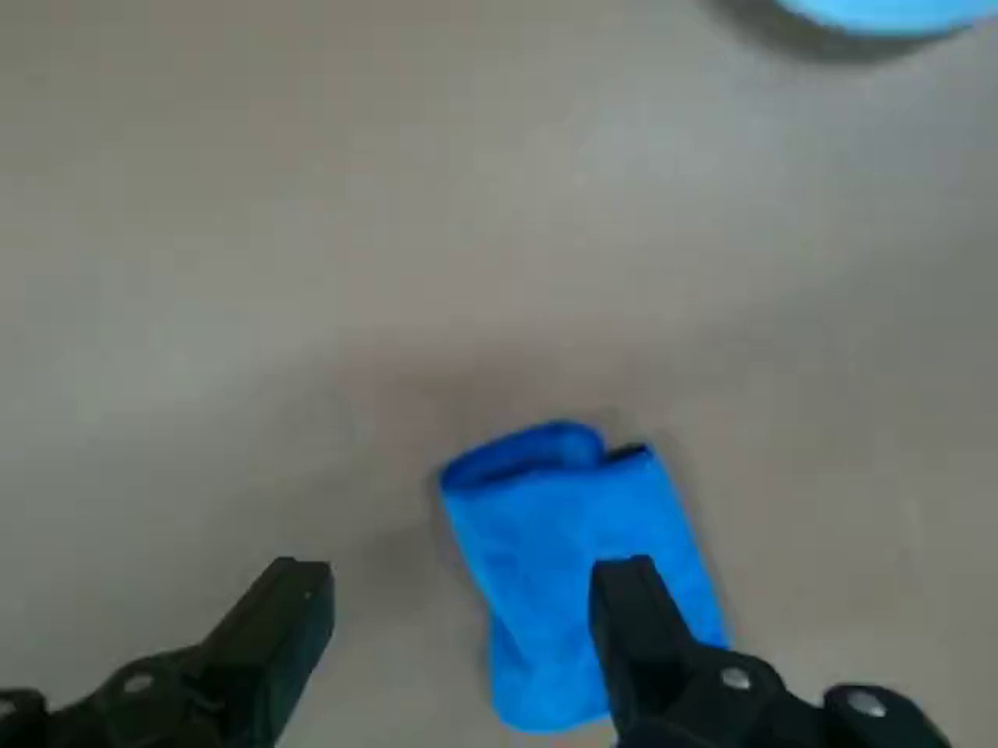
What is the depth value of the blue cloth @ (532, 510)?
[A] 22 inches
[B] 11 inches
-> B
